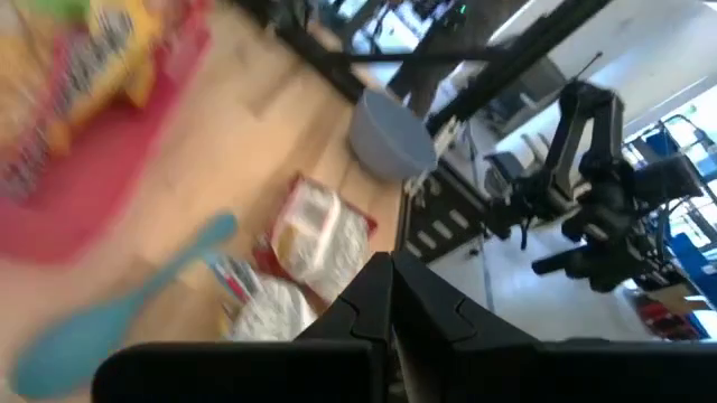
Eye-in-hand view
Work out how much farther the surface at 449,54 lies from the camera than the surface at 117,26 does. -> 30.0 cm
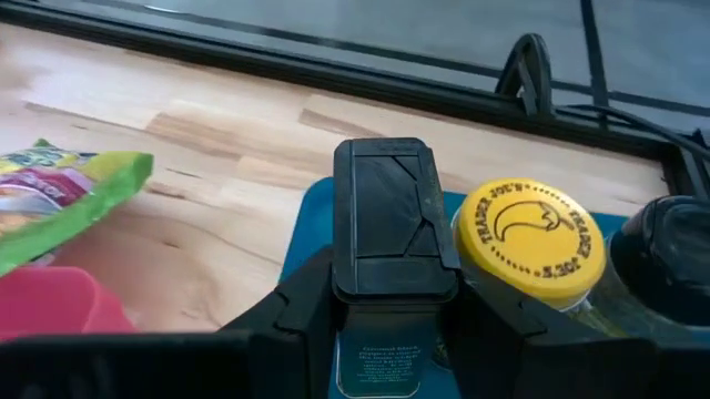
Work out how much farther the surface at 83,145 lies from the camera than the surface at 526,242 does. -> 16.9 cm
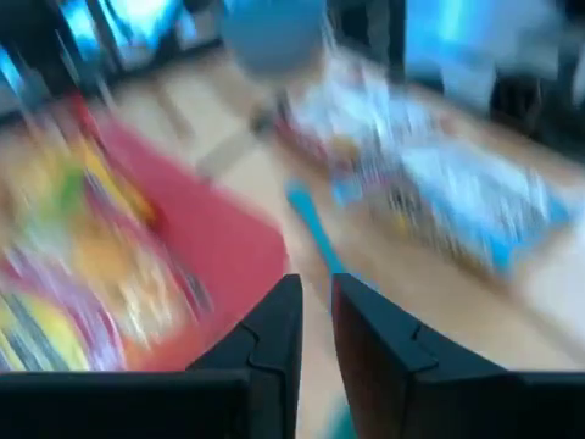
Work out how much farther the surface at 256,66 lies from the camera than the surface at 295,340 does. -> 45.1 cm
